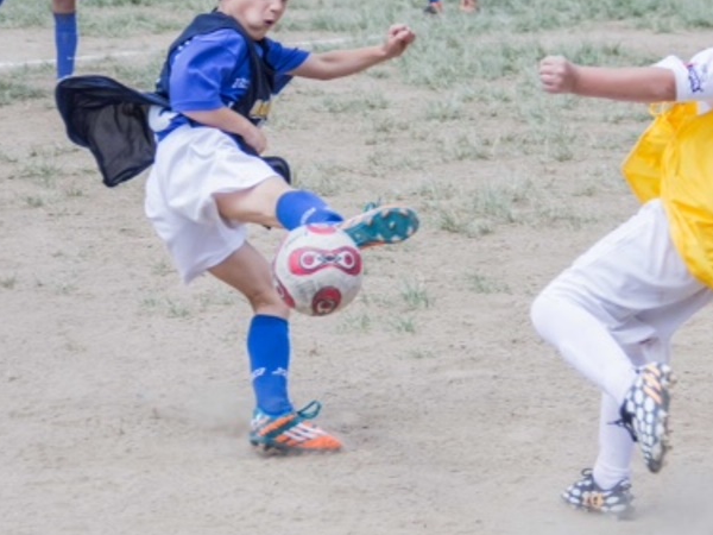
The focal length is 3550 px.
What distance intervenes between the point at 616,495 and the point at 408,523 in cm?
51

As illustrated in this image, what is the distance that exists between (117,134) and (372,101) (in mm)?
9072

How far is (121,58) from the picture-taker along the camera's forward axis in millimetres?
21313

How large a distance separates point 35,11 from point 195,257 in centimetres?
1524

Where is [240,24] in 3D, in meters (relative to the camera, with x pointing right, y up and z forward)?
(-0.31, 0.65, 9.53)

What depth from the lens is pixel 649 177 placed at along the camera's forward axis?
8452 millimetres

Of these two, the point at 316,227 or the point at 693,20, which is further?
the point at 693,20

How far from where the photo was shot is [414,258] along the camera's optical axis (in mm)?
13546

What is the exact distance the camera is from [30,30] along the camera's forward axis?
23783 mm

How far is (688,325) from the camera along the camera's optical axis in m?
12.0

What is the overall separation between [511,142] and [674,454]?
7.72 metres

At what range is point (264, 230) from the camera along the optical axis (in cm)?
1418

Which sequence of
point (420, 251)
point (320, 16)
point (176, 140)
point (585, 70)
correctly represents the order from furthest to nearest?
point (320, 16) → point (420, 251) → point (176, 140) → point (585, 70)

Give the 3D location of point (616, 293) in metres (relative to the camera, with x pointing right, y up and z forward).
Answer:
(0.60, -0.06, 8.17)

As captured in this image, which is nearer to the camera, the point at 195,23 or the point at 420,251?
the point at 195,23

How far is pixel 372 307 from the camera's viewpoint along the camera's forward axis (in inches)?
484

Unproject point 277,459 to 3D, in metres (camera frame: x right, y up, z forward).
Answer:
(-0.21, -0.51, 9.50)

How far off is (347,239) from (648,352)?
78 cm

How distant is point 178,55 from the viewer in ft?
30.6

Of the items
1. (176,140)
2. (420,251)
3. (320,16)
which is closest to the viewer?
(176,140)

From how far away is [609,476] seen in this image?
338 inches

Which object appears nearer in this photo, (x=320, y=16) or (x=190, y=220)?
(x=190, y=220)

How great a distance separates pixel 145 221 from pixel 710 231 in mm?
6806
